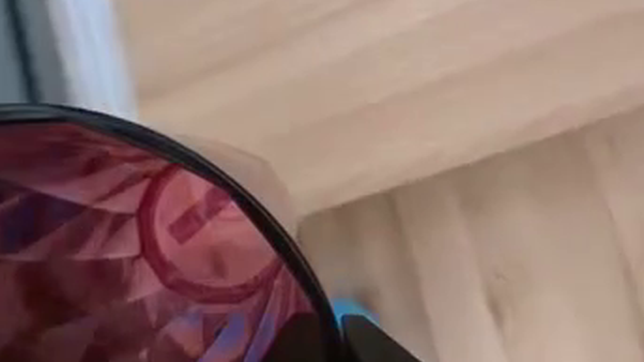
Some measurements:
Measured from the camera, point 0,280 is 13.9 cm away.
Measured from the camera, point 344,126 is 32.2 cm away.
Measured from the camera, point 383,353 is 8.8 cm away.
